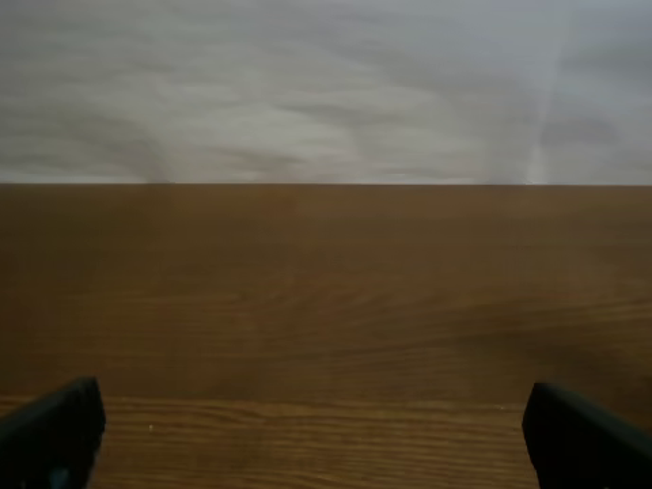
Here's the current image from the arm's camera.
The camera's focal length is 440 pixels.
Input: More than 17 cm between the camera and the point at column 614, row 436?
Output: no
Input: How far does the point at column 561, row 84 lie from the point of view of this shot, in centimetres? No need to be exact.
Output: Depth: 56 cm.
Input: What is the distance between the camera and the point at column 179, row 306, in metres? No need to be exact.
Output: 0.40 m from the camera.
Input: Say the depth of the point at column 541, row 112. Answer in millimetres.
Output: Depth: 582 mm.
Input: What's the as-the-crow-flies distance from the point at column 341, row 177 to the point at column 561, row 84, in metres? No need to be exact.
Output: It's about 0.30 m.
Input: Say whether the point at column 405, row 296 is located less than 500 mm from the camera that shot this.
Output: yes
